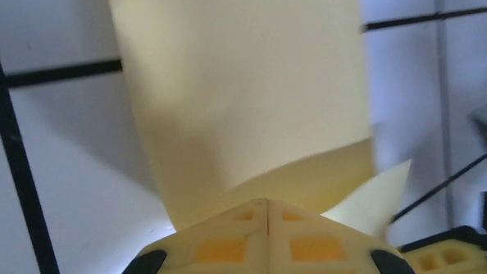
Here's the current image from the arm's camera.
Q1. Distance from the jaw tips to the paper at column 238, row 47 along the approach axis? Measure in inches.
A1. 1.5 in

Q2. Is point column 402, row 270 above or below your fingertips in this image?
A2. below

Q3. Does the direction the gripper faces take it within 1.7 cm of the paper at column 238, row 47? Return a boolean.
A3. false

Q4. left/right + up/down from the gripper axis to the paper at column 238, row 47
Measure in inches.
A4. left: 0.4 in, up: 1.5 in

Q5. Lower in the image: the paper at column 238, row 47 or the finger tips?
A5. the finger tips

